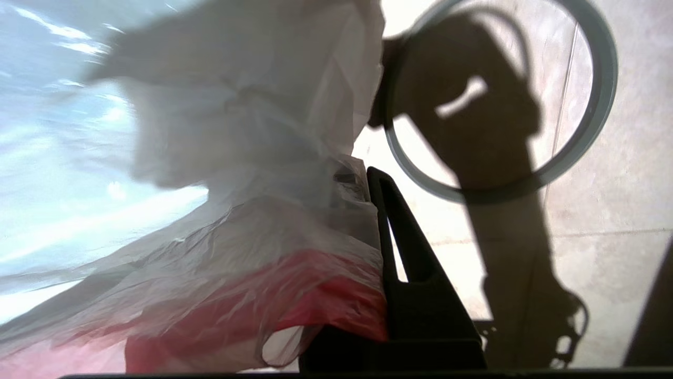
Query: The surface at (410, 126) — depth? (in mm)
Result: About 414 mm from the camera.
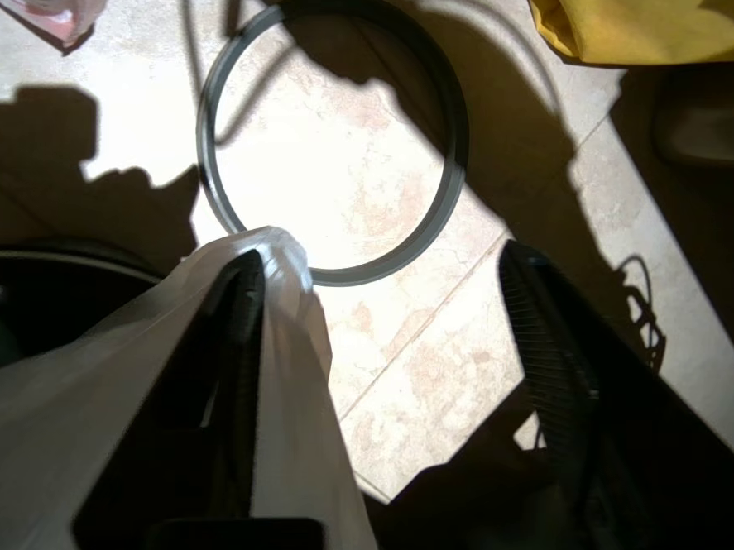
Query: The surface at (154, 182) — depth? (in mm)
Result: About 452 mm from the camera.
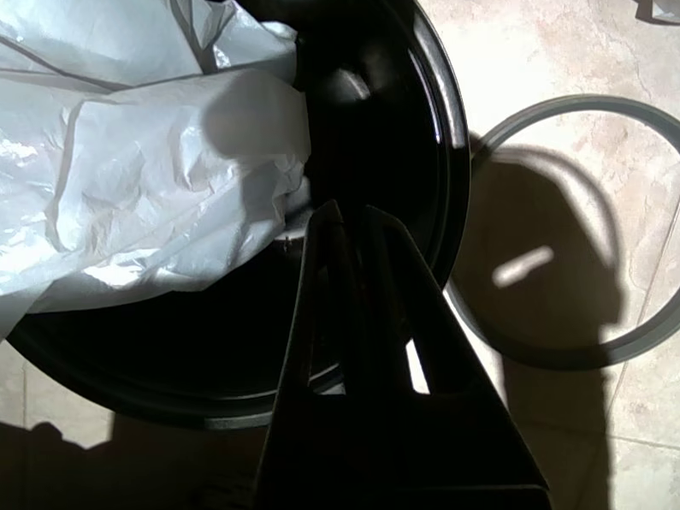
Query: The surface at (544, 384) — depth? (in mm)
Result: About 556 mm from the camera.
